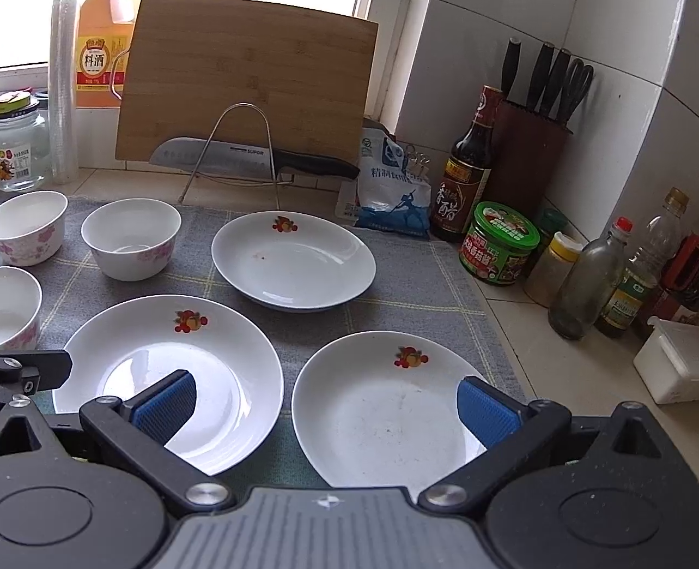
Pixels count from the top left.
Tell me how far into the scene the point at [212, 160] sits, measured from the camera. Use millimetres. No need to be exact. 520 millimeters
Tell me how far into the scene the point at [508, 418] sits, measured from the camera. Use millimetres. No need to be exact. 96 millimeters
Tell me how far into the scene the point at [276, 341] sits, measured from the camera. Use millimetres. No need to be exact. 373 millimeters
Tell me how far into the scene the point at [535, 197] sits, measured from the camera. Use millimetres. No need to be exact. 595 millimeters
Tell me how far into the scene the point at [121, 1] sits, measured from the camera. Use millimetres. No need to be exact. 436 millimeters
Tell me how far into the scene the point at [134, 438] sits, measured from the camera. Use millimetres. No need to be exact. 68 millimeters
Camera-to-point at [603, 19] range in millimetres? No need to be exact. 433 millimeters
What's the 3D distance the point at [276, 341] to the point at [603, 19] in millimetres? No need to be exact. 657 millimeters
